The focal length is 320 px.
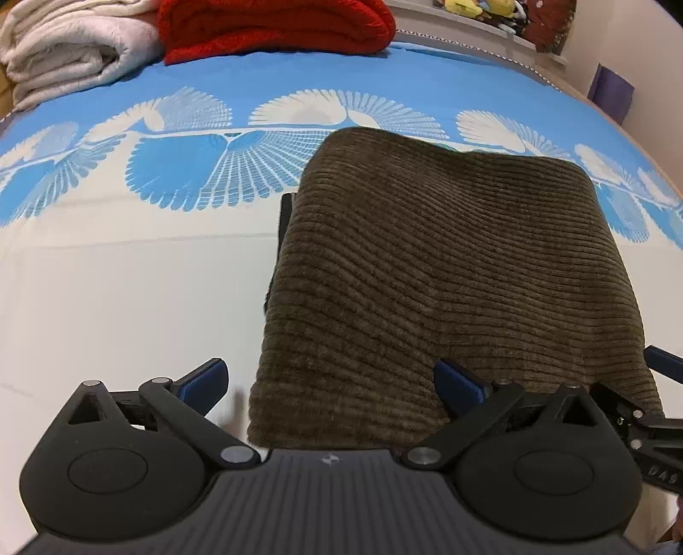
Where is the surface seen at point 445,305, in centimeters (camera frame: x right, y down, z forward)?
(5.9, 1.0, 15.9)

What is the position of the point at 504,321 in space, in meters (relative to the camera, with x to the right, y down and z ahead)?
(0.098, 0.020, 0.162)

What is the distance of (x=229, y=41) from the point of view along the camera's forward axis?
0.54m

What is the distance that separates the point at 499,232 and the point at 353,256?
13.0 centimetres

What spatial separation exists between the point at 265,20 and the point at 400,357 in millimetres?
747

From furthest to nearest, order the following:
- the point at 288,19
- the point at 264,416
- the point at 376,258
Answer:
the point at 288,19
the point at 376,258
the point at 264,416

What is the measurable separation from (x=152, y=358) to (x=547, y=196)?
329mm

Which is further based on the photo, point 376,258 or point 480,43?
point 480,43

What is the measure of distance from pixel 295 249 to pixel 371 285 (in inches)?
1.47

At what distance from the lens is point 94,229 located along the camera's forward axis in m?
0.24

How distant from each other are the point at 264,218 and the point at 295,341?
0.17 metres

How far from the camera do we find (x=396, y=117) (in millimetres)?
401

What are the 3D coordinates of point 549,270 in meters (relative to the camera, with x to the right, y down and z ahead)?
(0.158, -0.011, 0.192)

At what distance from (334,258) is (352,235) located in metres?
0.02

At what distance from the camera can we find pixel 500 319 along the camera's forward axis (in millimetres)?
162

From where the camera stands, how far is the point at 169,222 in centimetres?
24.9

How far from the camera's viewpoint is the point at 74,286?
20.1 centimetres

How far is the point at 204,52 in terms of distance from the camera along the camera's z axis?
54.3cm

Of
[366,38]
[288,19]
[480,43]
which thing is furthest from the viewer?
[480,43]

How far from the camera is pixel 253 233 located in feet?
0.81

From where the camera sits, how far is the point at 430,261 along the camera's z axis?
16.9 centimetres

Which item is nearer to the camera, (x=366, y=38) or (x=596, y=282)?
(x=596, y=282)

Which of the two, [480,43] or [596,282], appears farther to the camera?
[480,43]
